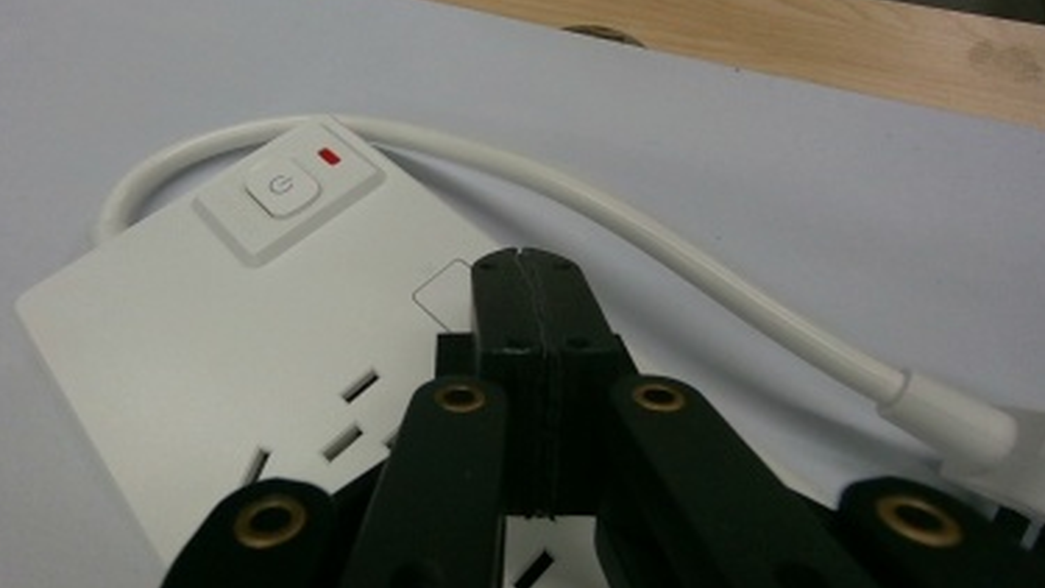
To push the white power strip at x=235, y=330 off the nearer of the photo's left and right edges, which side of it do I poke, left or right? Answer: right
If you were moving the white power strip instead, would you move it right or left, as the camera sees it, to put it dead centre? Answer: right
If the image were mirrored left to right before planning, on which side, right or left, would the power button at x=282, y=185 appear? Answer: right
